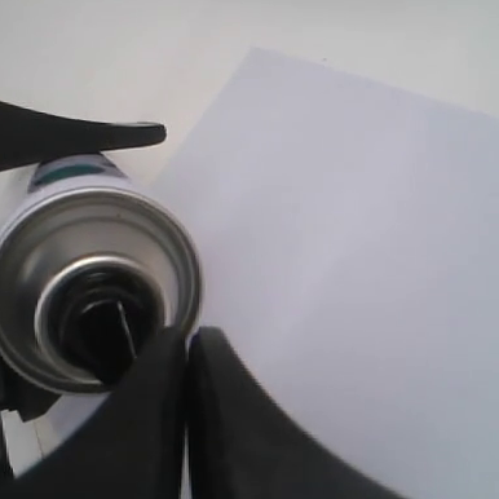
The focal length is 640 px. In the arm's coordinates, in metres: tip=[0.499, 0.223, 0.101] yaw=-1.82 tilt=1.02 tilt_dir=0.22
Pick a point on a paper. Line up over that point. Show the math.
Paper: pixel (392, 235)
Where the gripper would land: (381, 480)
Offset right in the picture ≈ 0.016 m
Offset up in the picture ≈ 0.080 m
Picture right, in the arm's axes = (cos(yaw), sin(yaw)) = (cos(-1.82), sin(-1.82)) = (-0.247, -0.969)
Picture up, in the arm's axes = (-sin(yaw), cos(yaw)) = (0.969, -0.247)
Move = offset right · picture right + offset up · picture up = 0.016 · (-0.247, -0.969) + 0.080 · (0.969, -0.247) = (0.074, -0.035) m
Target = tip + move = (0.499, 0.223) + (0.074, -0.035) = (0.573, 0.188) m
Length of the move = √(0.074² + (-0.035)²) = 0.082 m
Lined up before the move (within 0.02 m)? 0.082 ≥ 0.02, so no
